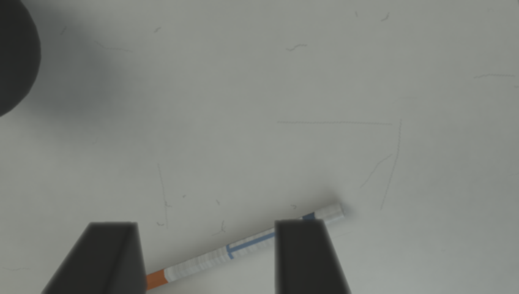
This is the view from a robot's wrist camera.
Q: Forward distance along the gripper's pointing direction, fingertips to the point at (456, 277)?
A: 12.4 cm
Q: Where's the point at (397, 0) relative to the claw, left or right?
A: right
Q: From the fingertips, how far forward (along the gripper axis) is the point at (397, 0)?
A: 12.4 cm
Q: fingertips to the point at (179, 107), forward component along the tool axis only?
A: 12.2 cm
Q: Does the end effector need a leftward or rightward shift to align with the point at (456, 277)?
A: right
